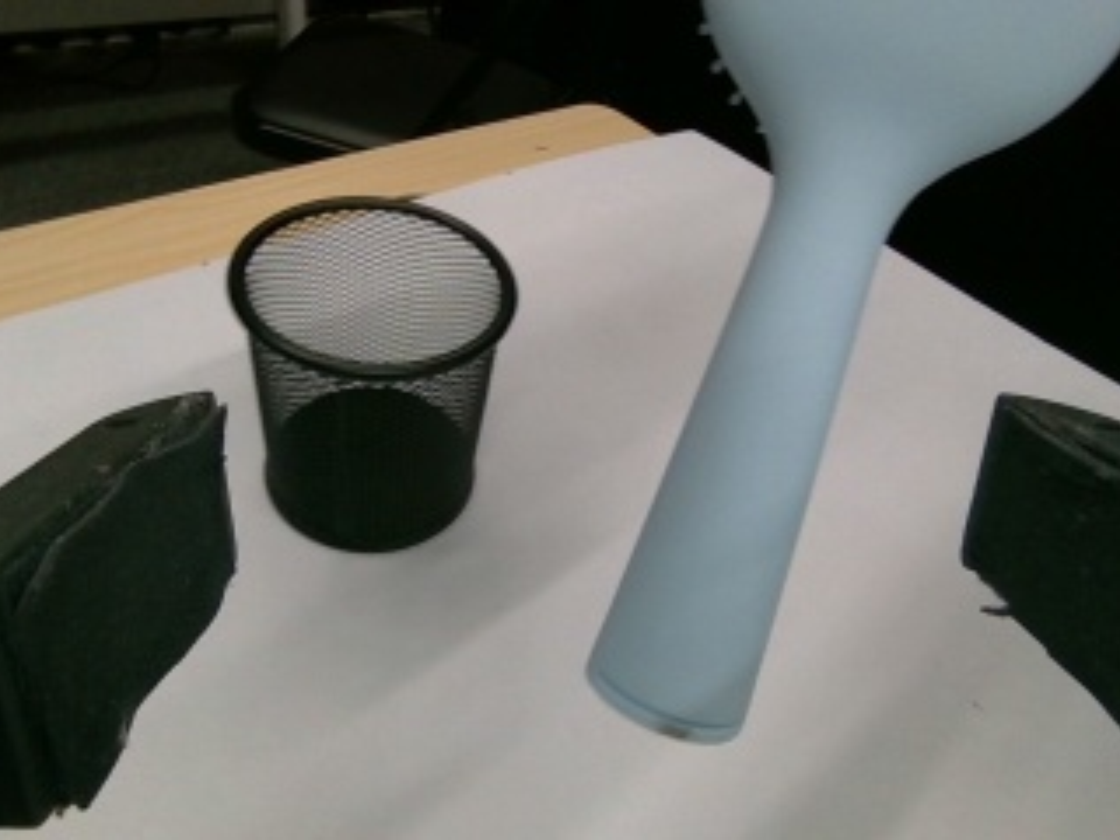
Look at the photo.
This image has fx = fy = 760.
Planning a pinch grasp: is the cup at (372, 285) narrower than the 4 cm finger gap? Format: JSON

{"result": false}

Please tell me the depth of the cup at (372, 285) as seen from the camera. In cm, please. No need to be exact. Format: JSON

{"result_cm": 29}

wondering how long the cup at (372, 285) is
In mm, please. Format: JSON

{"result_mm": 128}

